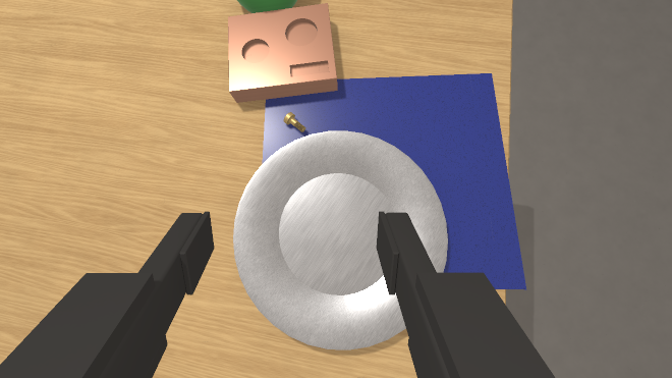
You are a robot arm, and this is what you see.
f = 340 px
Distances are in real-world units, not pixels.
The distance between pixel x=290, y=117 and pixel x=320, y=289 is 20 cm.
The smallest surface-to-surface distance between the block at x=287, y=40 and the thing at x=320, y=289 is 6 cm.
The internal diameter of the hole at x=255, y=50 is 4 cm.
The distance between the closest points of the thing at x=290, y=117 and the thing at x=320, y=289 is 1 cm.
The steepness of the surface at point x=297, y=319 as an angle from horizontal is 9°.
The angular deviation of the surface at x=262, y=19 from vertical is 90°.
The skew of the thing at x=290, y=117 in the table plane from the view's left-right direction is 40°.
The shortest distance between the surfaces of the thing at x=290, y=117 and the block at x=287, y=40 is 3 cm.
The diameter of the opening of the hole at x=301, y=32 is 4 cm.
